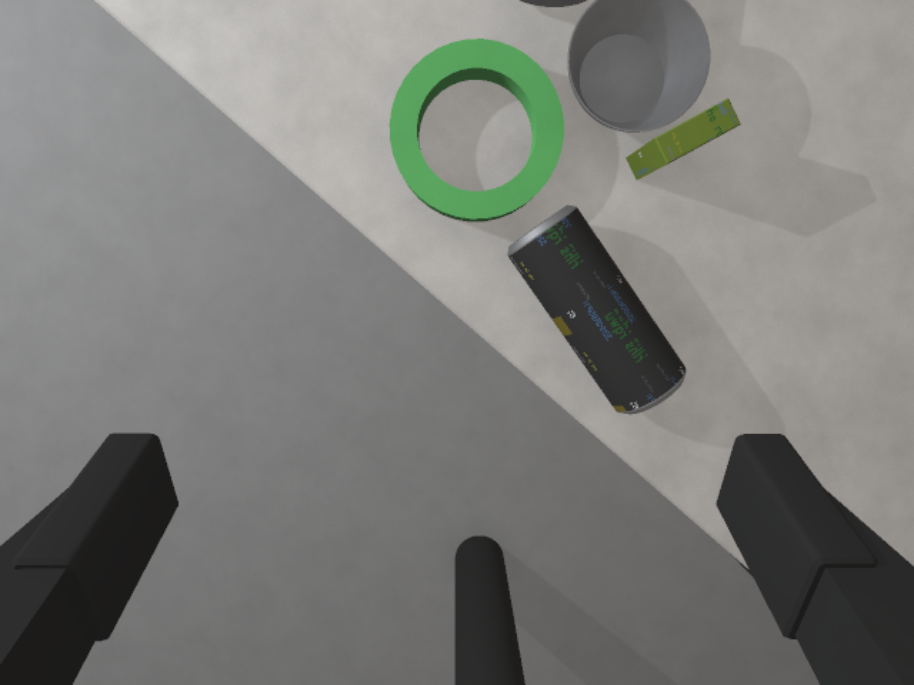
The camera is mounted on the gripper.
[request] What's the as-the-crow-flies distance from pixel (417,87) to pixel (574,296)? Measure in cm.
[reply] 16.4 centimeters.
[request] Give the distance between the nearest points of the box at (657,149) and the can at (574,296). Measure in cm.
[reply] 4.9 centimeters.
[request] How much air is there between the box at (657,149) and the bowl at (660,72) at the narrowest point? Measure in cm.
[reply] 0.4 centimeters.
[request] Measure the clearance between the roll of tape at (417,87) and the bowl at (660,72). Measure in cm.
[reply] 1.0 centimeters.
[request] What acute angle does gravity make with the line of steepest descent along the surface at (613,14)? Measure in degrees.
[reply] 22 degrees.
